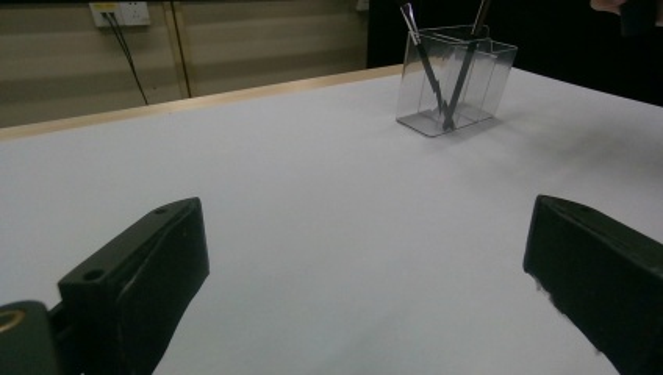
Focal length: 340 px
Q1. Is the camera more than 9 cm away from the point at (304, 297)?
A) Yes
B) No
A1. A

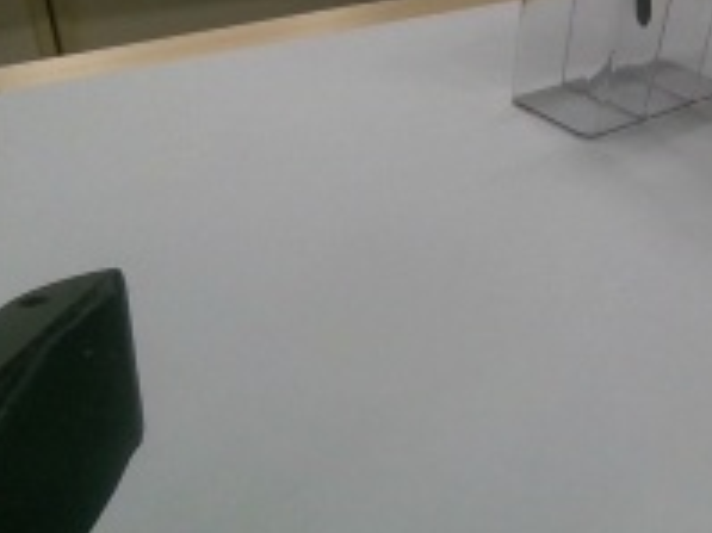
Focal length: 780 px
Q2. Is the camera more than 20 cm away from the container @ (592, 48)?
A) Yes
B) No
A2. A

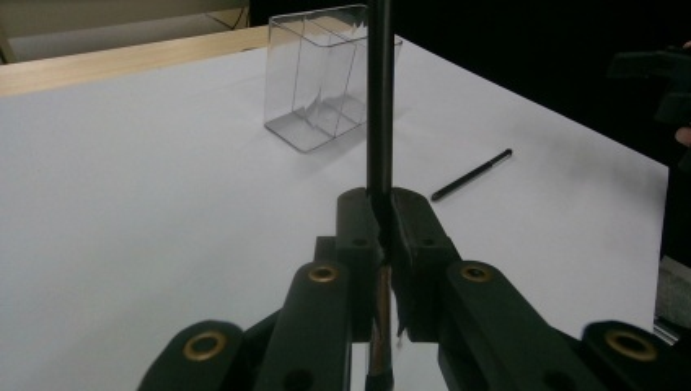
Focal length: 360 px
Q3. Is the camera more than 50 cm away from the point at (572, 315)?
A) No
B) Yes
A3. A

